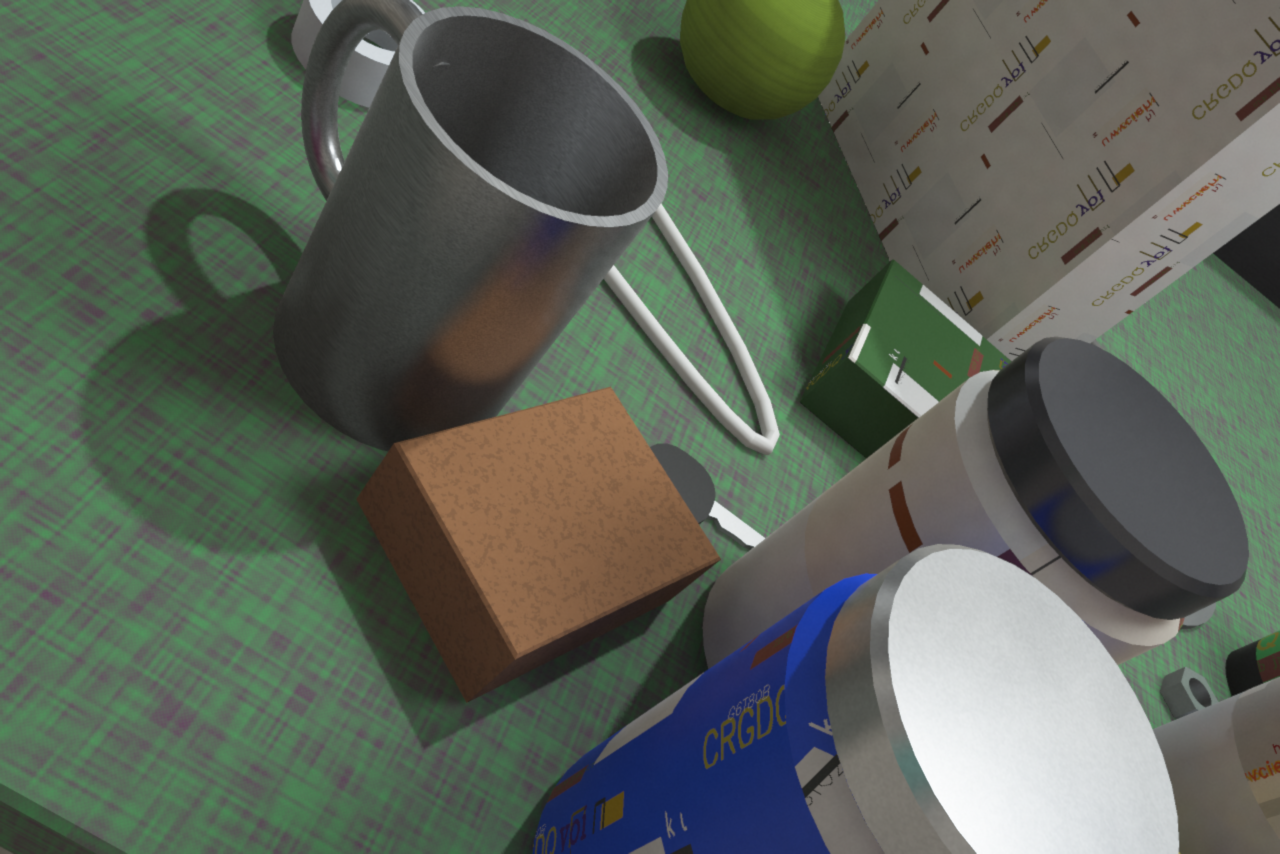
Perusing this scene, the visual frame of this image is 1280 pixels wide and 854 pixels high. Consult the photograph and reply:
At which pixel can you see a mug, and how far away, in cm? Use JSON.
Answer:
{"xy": [443, 238], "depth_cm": 22.4}

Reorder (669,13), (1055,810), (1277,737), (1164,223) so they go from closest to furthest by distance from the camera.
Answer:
(1055,810) → (1277,737) → (1164,223) → (669,13)

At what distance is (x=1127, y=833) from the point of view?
0.166 m

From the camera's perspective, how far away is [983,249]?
45.2 cm

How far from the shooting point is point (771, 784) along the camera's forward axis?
168mm

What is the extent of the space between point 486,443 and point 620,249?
0.200 feet

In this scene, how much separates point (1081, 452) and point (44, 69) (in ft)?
0.953

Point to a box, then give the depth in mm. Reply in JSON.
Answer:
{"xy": [532, 534], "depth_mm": 253}

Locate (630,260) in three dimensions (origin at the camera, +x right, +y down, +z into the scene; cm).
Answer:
(-0.4, -6.3, 38.7)

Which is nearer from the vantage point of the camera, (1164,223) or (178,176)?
(178,176)

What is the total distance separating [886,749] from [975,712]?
0.065 feet

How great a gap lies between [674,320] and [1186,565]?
209mm

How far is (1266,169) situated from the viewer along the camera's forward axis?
15.10 inches

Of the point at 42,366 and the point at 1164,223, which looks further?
the point at 1164,223

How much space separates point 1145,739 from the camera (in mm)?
183

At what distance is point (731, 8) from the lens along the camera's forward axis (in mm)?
445

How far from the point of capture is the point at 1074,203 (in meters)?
0.417

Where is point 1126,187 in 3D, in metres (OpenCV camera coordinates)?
(0.189, -0.093, 0.398)

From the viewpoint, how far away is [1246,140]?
36.7cm
